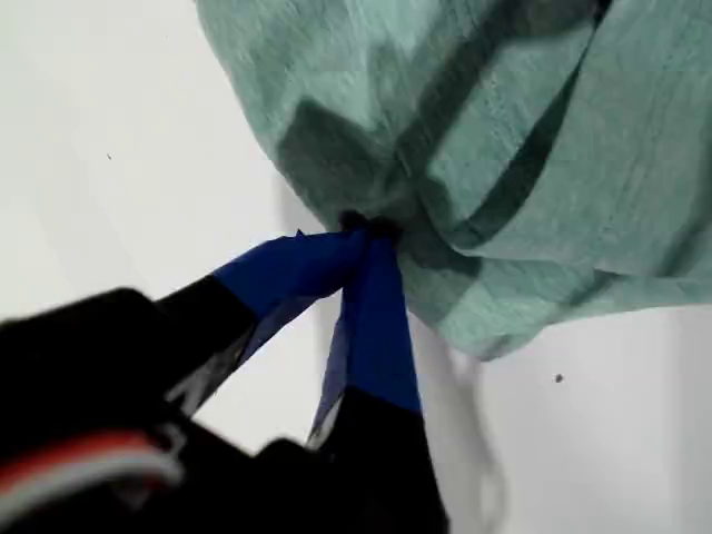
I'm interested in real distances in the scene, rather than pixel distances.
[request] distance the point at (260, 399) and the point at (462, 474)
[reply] roughly 9.8 cm
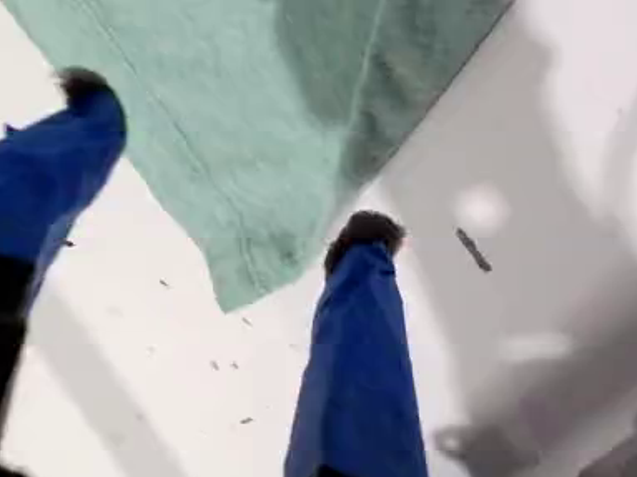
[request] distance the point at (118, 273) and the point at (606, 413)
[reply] roughly 17.4 cm
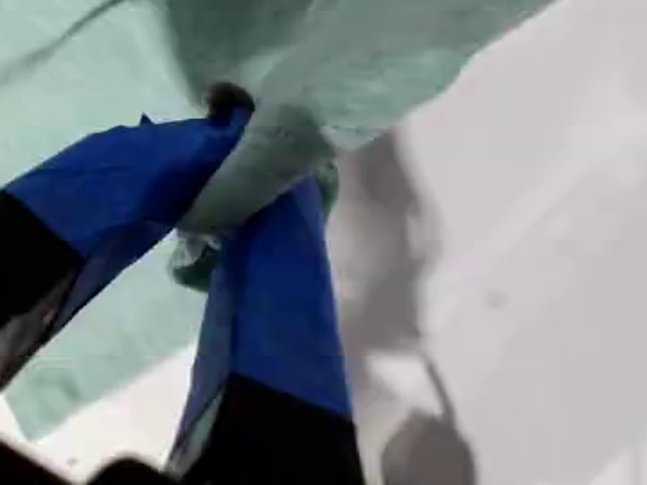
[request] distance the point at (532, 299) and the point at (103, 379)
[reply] roughly 17.2 cm
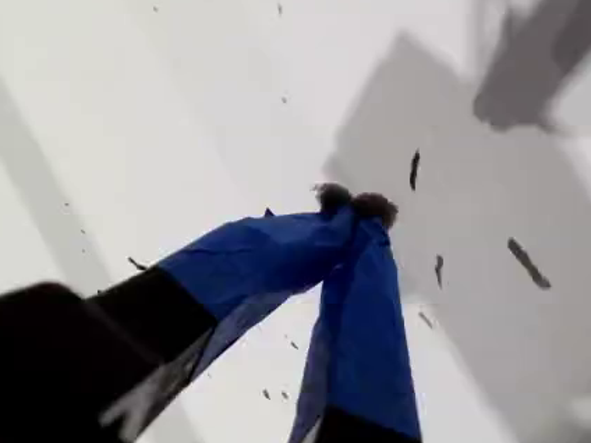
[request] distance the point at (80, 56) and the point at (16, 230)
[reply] roughly 9.8 cm
